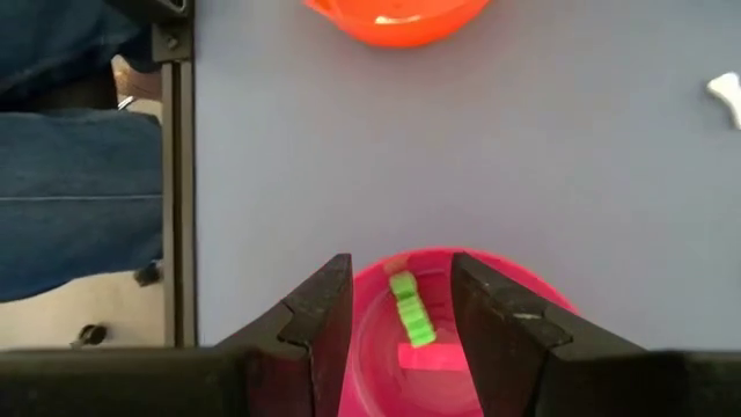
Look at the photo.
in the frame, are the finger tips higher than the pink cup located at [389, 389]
Yes.

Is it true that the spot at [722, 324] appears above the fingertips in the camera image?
No.

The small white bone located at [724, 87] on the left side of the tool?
No

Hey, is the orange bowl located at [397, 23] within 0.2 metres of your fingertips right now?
Yes

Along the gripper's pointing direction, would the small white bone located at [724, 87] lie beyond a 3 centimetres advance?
Yes

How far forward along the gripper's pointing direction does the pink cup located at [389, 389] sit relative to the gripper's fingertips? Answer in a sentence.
The axial distance from the jaws to the pink cup located at [389, 389] is 0.049 metres.

